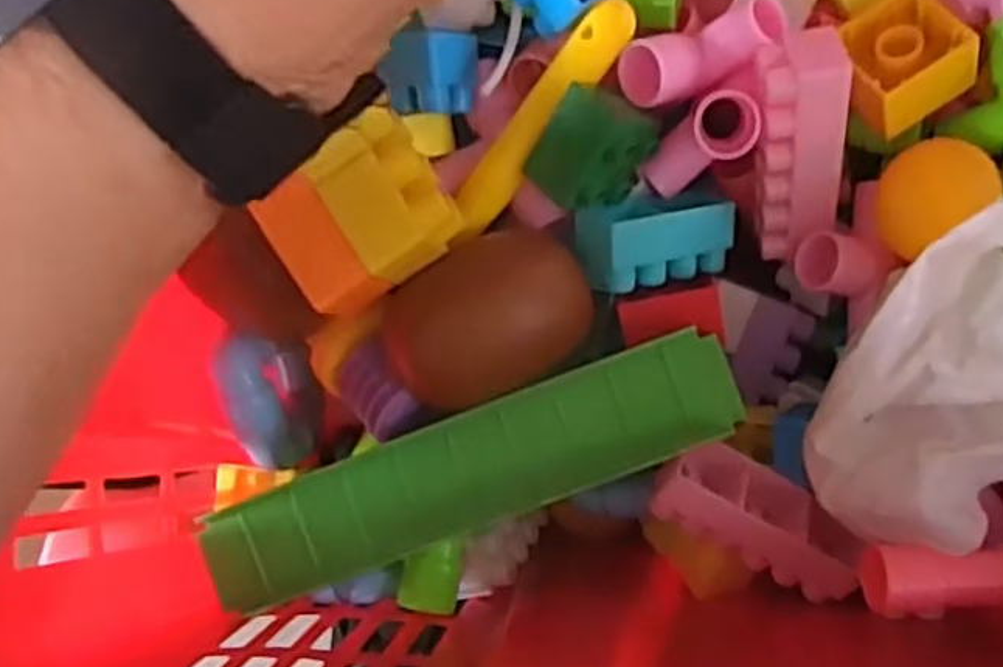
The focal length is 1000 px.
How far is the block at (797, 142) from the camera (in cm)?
30.3
